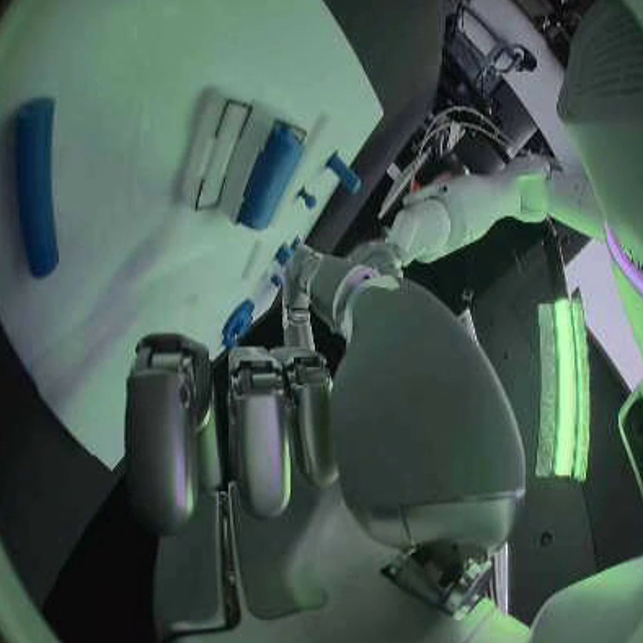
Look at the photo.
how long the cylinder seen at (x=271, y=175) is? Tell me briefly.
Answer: I'd say 2.5 inches.
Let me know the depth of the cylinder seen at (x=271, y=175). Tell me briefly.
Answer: I'd say 5.0 inches.
